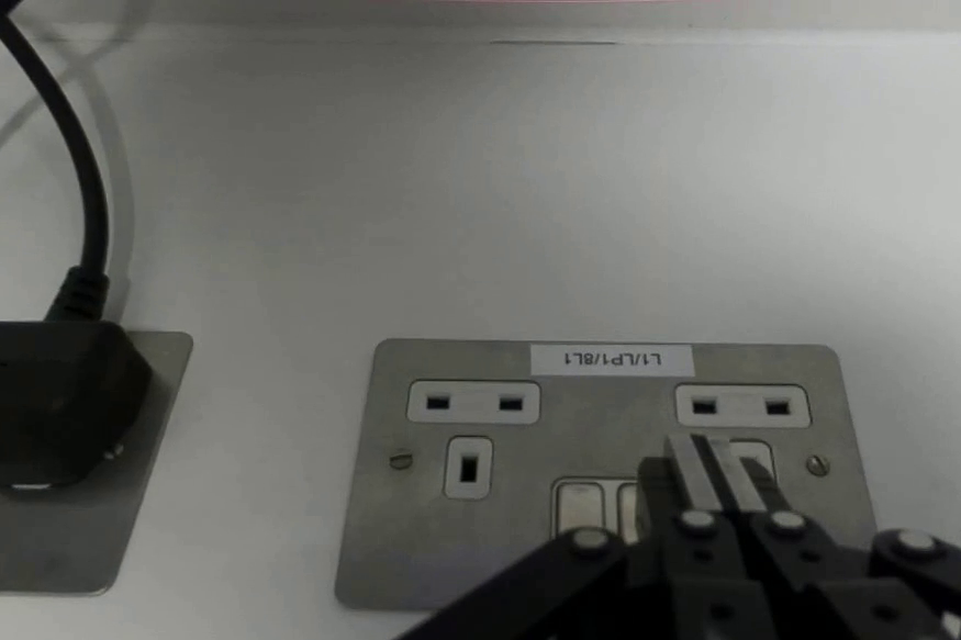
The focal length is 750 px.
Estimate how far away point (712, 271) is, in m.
0.257
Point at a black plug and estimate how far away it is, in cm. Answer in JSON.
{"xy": [32, 385], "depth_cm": 20.3}
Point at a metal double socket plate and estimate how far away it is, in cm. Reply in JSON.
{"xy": [427, 541], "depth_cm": 20.6}
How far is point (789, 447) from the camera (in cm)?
22.1
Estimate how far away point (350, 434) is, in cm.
22.4
